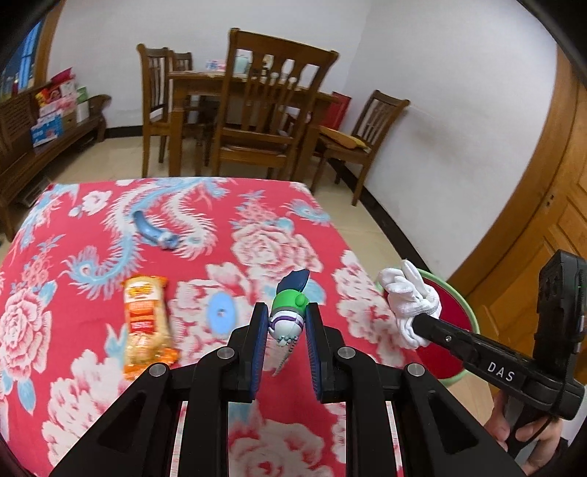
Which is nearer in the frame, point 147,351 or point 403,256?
point 147,351

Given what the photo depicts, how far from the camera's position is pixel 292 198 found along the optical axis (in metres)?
0.42

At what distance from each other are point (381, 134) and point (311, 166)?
0.84m

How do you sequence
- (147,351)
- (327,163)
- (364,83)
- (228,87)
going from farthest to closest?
(327,163) → (364,83) → (228,87) → (147,351)

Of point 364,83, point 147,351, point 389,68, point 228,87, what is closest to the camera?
point 147,351

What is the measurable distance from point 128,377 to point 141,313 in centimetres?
5.9

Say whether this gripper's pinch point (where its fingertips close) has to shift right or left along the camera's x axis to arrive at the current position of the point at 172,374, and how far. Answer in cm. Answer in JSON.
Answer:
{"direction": "left", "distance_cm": 4.4}

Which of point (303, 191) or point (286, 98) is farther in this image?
point (286, 98)

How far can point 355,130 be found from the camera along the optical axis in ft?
5.17

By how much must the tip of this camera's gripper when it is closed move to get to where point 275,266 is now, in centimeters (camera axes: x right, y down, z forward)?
(-1.6, -1.5, 14.8)

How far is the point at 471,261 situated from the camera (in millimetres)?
878

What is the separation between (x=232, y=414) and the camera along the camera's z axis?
14.4 centimetres

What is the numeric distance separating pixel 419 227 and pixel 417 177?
0.32 m

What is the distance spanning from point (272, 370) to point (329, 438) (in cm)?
8.5

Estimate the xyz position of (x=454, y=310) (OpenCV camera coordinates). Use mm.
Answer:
(349, 124, 371)

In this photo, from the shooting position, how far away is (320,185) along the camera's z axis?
1.80 m

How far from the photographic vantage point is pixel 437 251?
43.32 inches

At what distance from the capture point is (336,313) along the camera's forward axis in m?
0.25

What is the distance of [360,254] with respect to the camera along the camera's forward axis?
50.76 inches

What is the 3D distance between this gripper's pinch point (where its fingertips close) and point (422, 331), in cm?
11.4

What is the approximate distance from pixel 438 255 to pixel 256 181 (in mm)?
1149

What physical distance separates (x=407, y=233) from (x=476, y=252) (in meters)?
0.53

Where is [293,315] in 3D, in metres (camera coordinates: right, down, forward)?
(0.003, 0.033, 0.114)

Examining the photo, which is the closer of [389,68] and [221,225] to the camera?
[221,225]

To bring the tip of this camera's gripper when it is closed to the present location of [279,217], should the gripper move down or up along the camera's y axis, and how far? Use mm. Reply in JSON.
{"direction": "up", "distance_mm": 89}

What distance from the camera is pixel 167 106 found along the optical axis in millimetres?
1173

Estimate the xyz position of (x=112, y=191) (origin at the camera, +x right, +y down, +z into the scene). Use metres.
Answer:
(-0.306, -0.104, 0.295)
